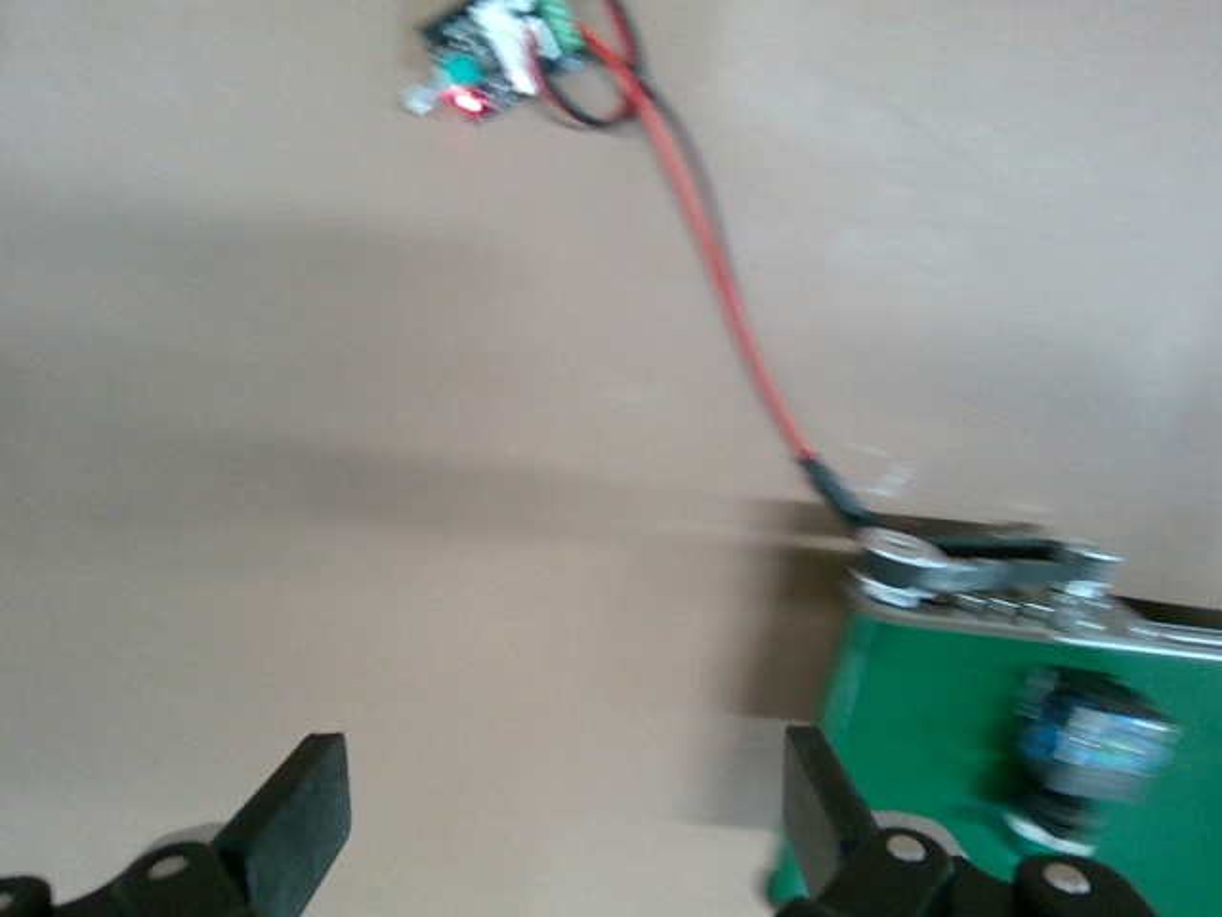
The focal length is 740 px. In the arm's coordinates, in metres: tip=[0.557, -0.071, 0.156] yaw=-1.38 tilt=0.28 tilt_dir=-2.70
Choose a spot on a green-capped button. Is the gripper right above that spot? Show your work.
Green-capped button: at (463, 71)
Spot straight below the gripper: (565, 475)
Error right in the image ≈ -0.028 m
Error up in the image ≈ 0.156 m
Image right, in the arm's axes = (cos(yaw), sin(yaw)) = (cos(-1.38), sin(-1.38)) = (0.190, -0.982)
Image up, in the arm's axes = (-sin(yaw), cos(yaw)) = (0.982, 0.190)
Move = error right * image right + error up * image up = -0.028 * (0.190, -0.982) + 0.156 * (0.982, 0.190) = (0.148, 0.057) m
Goal = tip + move = (0.557, -0.071) + (0.148, 0.057) = (0.705, -0.014) m
Length of the move = sqrt(0.148^2 + 0.057^2) = 0.159 m
Lined up (within 0.02 m)? 0.159 >= 0.02, so no
